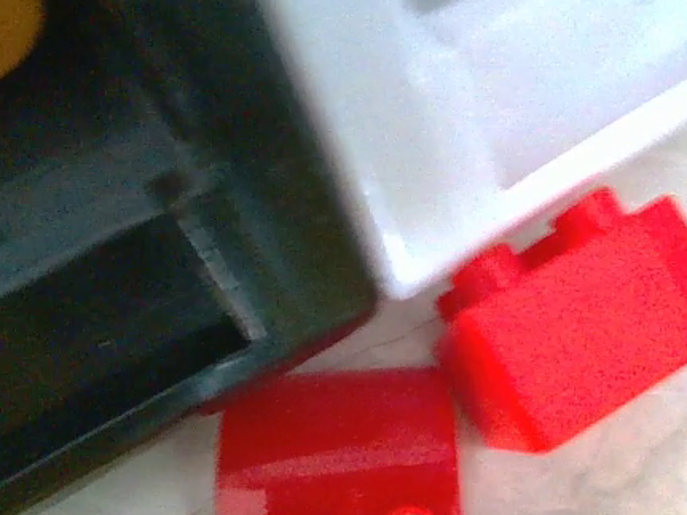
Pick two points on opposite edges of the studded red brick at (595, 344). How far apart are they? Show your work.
Real span ≈ 2.4 cm
Endpoints: (532, 246), (630, 399)
Span in the image = √((630 − 532)² + (399 − 246)²) = 182 px
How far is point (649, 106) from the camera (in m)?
0.074
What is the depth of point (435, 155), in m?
0.063
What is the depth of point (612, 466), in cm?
10.3
